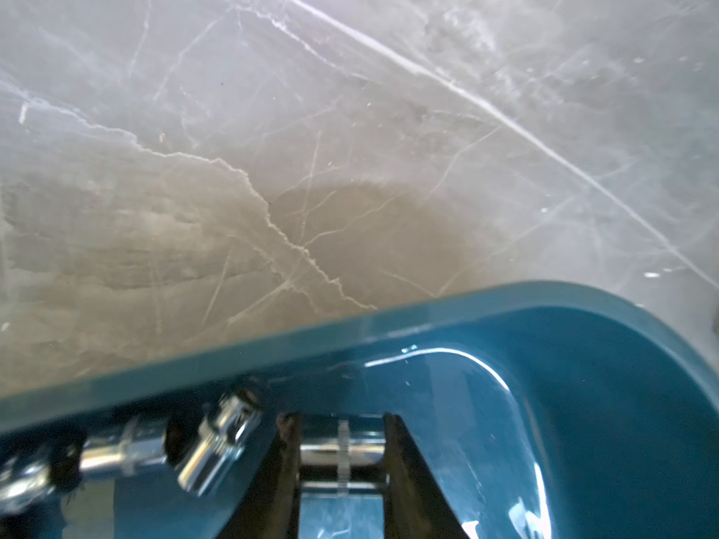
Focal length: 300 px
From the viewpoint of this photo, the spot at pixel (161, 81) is 12.8 centimetres away.
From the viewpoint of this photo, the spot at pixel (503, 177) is 15.0 centimetres away.
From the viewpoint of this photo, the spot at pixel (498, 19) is 16.4 centimetres away.
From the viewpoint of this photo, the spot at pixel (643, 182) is 16.3 centimetres away.
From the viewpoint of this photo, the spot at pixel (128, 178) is 12.0 centimetres away.
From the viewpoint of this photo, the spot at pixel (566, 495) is 12.1 centimetres away.
